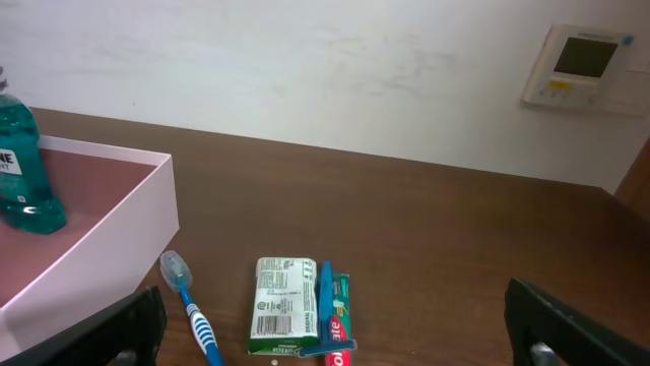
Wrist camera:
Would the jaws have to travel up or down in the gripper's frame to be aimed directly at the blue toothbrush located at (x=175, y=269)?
down

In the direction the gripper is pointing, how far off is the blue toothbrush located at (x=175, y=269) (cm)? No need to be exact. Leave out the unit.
16

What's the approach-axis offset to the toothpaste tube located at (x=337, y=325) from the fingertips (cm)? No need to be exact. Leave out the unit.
11

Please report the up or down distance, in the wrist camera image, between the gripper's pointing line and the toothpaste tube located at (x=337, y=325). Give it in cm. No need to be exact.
14 down

